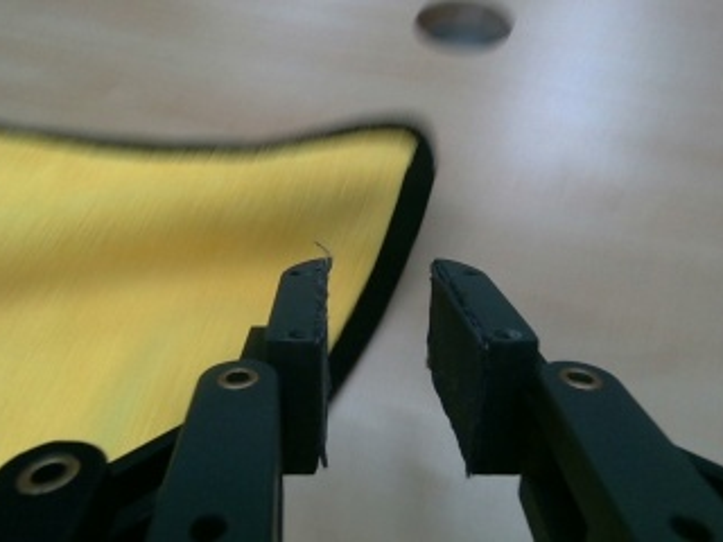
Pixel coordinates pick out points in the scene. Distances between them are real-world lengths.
Find the distance between pixel (410, 269) and pixel (534, 233).
Answer: Roughly 5.1 cm.
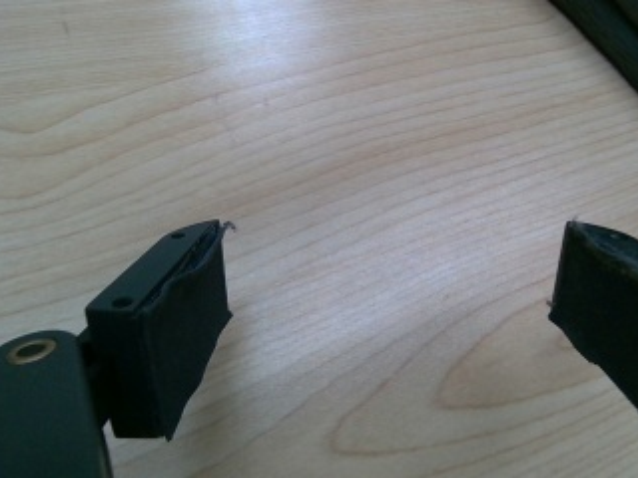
Find the distance between pixel (535, 222) and pixel (403, 437).
Answer: Roughly 8.1 cm.
